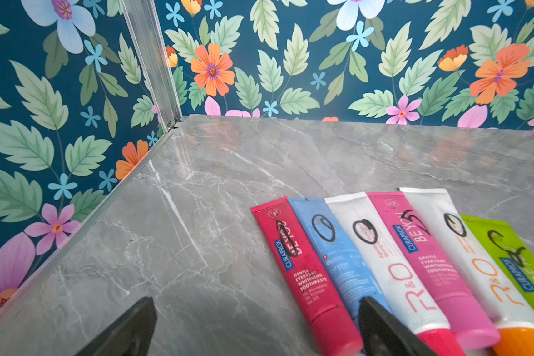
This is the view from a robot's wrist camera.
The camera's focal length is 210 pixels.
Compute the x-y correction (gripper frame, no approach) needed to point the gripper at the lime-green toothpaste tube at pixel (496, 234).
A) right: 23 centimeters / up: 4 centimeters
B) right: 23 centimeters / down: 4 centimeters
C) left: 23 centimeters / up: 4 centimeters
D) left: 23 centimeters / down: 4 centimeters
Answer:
B) right: 23 centimeters / down: 4 centimeters
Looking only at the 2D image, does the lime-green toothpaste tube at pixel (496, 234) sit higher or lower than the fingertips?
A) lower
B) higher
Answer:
B) higher
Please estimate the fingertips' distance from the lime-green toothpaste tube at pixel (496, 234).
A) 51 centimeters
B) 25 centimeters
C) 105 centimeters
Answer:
B) 25 centimeters
